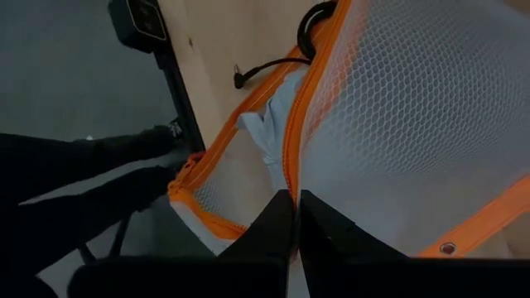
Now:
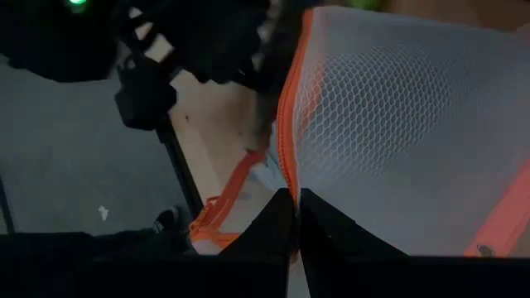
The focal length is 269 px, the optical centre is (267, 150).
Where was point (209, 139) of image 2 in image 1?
[215, 70]
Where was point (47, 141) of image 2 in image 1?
[28, 60]
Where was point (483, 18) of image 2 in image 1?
out of view
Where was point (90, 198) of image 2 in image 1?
[77, 125]
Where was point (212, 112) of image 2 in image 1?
[220, 38]
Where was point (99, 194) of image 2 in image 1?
[87, 122]
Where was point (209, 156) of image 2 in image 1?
[212, 88]
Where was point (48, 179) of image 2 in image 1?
[31, 101]
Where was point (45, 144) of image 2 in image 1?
[26, 62]
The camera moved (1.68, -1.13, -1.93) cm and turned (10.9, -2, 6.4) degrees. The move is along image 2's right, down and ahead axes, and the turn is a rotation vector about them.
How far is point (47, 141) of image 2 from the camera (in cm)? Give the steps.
Same point in image 1: (28, 60)
Lens distortion: small
Without the rotation = (28, 60) rotated by (-10.9, 2, -6.4) degrees = (47, 140)
Shift in y = 140 - 141 = -1 px, too small to triangulate
Depth ≈ 156.5 cm
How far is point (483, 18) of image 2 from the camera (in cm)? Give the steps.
Same point in image 1: out of view, so can't triangulate
Depth ≈ 23.9 cm
